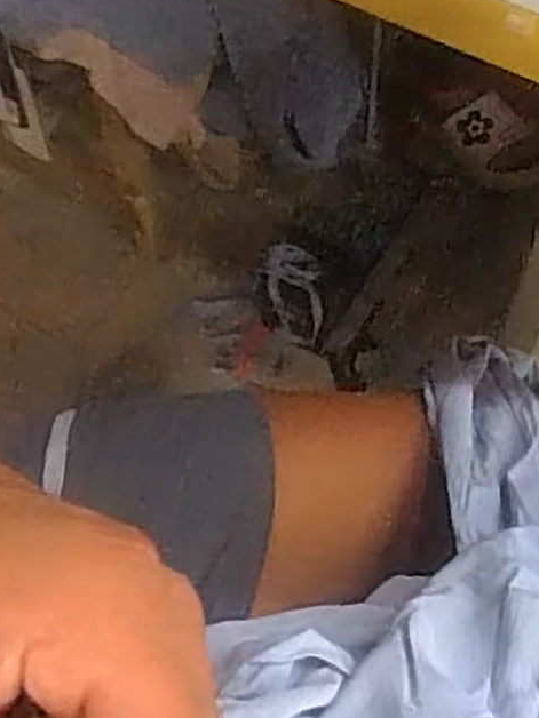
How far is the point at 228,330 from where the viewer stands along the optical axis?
45.46 inches

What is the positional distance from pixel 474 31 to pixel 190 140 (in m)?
0.59

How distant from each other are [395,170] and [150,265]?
0.36m

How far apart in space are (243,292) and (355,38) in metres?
0.37

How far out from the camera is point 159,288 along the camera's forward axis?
123.6 centimetres

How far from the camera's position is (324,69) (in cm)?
99.9

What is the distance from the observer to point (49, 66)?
2.571 ft

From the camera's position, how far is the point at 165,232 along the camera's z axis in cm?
120.7

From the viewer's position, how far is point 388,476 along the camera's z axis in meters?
0.48

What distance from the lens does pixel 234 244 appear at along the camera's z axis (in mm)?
1208

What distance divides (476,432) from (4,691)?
1.135 ft

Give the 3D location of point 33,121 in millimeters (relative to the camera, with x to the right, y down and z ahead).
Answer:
(-226, -234, 857)

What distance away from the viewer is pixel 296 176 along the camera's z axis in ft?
3.80

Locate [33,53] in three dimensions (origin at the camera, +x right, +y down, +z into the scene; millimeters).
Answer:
(-207, -274, 774)

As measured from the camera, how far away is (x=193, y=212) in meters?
1.19

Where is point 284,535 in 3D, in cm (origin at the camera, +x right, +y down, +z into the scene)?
(1.0, 9.1, 48.8)
